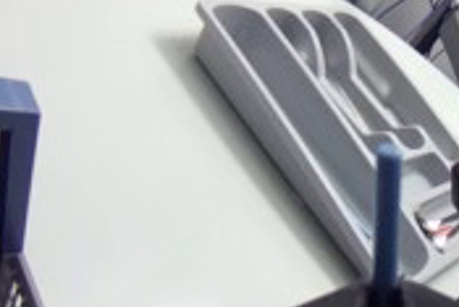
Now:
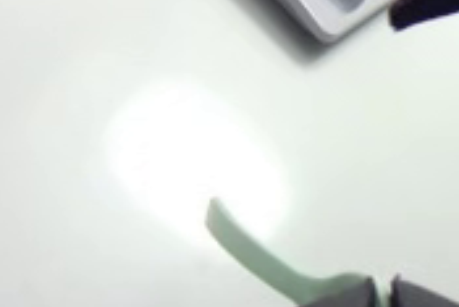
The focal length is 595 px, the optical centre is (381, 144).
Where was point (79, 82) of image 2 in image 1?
[170, 304]
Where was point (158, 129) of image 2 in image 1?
out of view
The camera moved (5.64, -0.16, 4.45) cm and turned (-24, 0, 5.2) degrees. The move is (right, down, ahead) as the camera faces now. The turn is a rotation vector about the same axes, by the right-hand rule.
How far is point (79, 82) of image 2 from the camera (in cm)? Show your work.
In image 1: (170, 304)
Lens distortion: too large to triangulate
Estimated depth ~ 36.3 cm
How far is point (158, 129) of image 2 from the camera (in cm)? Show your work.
In image 1: out of view, so can't triangulate
Estimated depth ~ 38.2 cm
